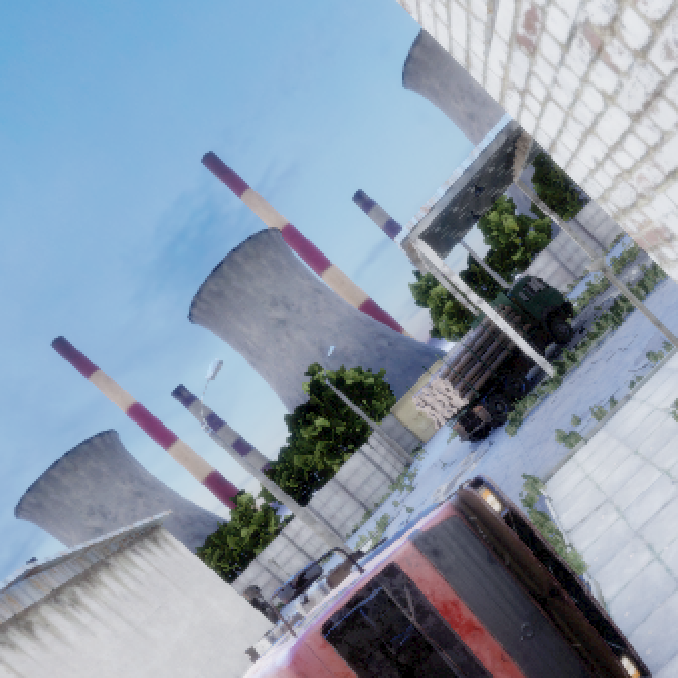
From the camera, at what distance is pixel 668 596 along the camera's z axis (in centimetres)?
695

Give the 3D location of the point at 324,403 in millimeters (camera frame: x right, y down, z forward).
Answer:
(-832, 5245, 50129)

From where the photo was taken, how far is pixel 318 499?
1766 inches

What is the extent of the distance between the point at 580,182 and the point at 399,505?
2966 cm

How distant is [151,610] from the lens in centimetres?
2381

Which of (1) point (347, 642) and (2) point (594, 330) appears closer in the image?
(1) point (347, 642)

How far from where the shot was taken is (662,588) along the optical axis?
7195mm

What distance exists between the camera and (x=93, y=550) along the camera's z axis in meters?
24.6

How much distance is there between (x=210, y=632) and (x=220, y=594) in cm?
260

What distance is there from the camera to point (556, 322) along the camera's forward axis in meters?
29.9

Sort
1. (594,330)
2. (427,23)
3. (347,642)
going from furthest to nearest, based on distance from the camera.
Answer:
(594,330), (427,23), (347,642)

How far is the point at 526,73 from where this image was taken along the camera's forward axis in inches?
243

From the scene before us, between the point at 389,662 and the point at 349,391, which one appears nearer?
the point at 389,662

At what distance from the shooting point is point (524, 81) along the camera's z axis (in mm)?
6378

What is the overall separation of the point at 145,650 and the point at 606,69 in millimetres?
22881

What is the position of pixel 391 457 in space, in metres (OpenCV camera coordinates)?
(4.12, 9.24, 48.29)

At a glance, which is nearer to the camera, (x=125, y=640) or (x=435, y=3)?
(x=435, y=3)

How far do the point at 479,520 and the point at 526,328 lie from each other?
23487 mm

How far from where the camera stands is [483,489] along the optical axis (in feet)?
21.6

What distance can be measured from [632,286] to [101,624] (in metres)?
24.2

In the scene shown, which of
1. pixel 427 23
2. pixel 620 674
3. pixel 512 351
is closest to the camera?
pixel 620 674

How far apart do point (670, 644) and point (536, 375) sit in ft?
80.3

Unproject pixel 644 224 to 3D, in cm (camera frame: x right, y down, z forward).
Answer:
(322, -118, 657)
